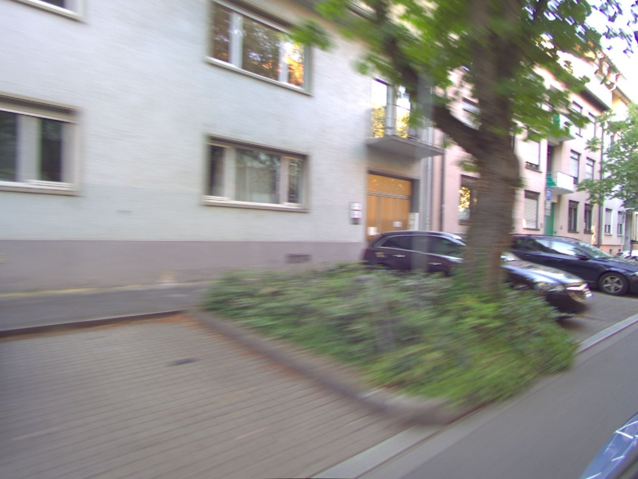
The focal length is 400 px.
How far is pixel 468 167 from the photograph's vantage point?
5567mm

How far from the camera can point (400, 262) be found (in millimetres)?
8623

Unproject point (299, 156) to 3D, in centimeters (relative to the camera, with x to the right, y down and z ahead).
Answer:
(-54, -218, 1082)

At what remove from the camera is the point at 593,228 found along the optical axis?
28037mm

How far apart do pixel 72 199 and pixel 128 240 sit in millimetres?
1216

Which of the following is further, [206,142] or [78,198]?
[206,142]

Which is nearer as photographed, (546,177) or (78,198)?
(78,198)

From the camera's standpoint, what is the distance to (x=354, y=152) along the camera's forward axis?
39.3 ft

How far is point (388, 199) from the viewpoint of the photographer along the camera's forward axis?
13.6 m

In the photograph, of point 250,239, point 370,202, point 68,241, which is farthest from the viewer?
point 370,202

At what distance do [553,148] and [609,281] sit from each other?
48.8 ft

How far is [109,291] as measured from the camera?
7.17m

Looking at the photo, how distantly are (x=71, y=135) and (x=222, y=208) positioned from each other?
3277mm

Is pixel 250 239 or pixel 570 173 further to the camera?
pixel 570 173

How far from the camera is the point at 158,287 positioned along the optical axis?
308 inches

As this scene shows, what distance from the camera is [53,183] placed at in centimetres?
713

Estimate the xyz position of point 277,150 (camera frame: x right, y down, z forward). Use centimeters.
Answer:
(-108, -223, 1029)

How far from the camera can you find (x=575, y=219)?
25562mm

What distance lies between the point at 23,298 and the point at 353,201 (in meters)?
8.40

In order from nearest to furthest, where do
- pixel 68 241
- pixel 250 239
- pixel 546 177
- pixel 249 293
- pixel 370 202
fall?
1. pixel 249 293
2. pixel 68 241
3. pixel 250 239
4. pixel 370 202
5. pixel 546 177

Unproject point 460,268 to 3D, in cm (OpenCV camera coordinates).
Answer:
(174, 34, 491)

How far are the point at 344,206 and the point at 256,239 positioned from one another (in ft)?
10.6

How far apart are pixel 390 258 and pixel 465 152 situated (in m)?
3.97
